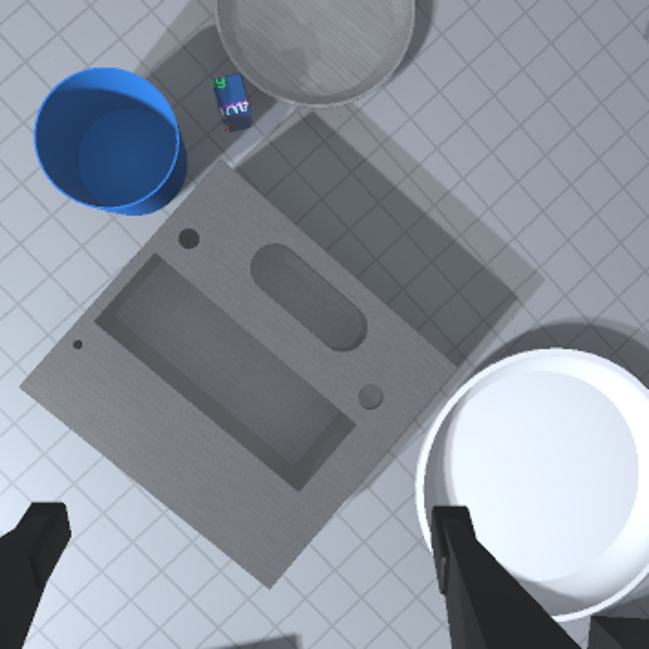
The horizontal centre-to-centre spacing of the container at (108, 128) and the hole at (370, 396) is 21.8cm.
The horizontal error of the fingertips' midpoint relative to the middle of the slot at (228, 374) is 1.7cm.
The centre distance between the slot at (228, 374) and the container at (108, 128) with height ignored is 15.4cm.
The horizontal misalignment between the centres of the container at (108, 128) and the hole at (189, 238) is 7.2cm.
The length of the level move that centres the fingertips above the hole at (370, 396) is 7.6cm.
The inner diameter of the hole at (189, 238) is 1.2cm.
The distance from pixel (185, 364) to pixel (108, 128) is 17.0cm.
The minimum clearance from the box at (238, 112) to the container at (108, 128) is 2.7cm.
